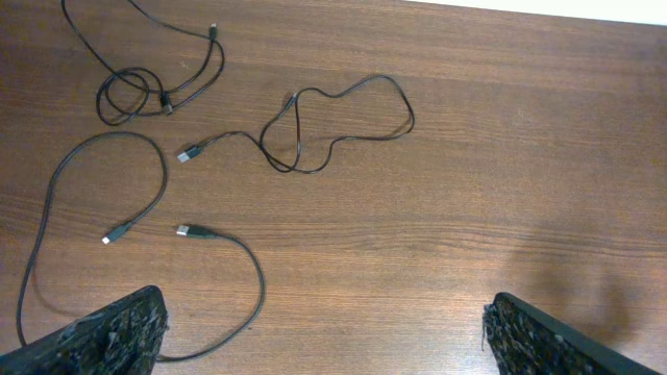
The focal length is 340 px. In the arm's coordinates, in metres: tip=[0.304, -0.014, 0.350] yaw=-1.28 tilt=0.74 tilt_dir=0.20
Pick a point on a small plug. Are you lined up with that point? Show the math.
Small plug: pixel (193, 151)
Spot straight below the gripper: (308, 290)
Gap right in the image ~ -0.165 m
Gap up in the image ~ 0.182 m
Image right, in the arm's axes = (cos(yaw), sin(yaw)) = (cos(-1.28), sin(-1.28)) = (0.287, -0.958)
Image up, in the arm's axes = (-sin(yaw), cos(yaw)) = (0.958, 0.287)
Move = gap right * image right + gap up * image up = -0.165 * (0.287, -0.958) + 0.182 * (0.958, 0.287) = (0.127, 0.210) m
New position = tip + move = (0.304, -0.014) + (0.127, 0.210) = (0.431, 0.196) m
Distance to move = sqrt(0.127**2 + 0.210**2) = 0.245 m
Lined up (within 0.02 m)? 0.245 >= 0.02, so no
